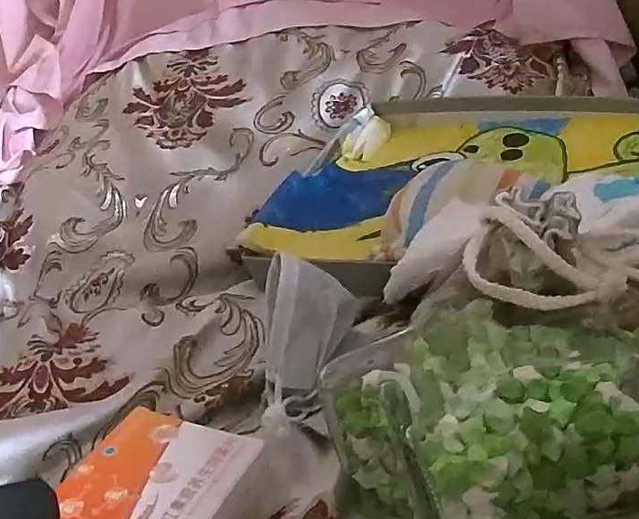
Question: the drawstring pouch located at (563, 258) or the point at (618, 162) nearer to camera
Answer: Of the drawstring pouch located at (563, 258) and the point at (618, 162), the camera is closer to the drawstring pouch located at (563, 258).

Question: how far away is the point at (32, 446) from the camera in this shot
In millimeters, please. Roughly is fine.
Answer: The depth of the point at (32, 446) is 351 millimeters.

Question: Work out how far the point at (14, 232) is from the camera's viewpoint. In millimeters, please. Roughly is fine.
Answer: From the lens, the point at (14, 232) is about 659 millimeters away.

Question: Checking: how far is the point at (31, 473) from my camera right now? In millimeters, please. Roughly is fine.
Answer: From the viewpoint of this photo, the point at (31, 473) is 349 millimeters away.

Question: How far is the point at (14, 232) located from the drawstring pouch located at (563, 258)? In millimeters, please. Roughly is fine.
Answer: The straight-line distance between the point at (14, 232) and the drawstring pouch located at (563, 258) is 574 millimeters.

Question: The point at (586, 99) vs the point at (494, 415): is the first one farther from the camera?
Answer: Yep.

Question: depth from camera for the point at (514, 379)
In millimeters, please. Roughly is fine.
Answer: The point at (514, 379) lies at roughly 264 millimeters from the camera.

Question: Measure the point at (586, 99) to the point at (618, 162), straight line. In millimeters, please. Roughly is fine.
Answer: The actual distance between the point at (586, 99) and the point at (618, 162) is close to 82 millimeters.

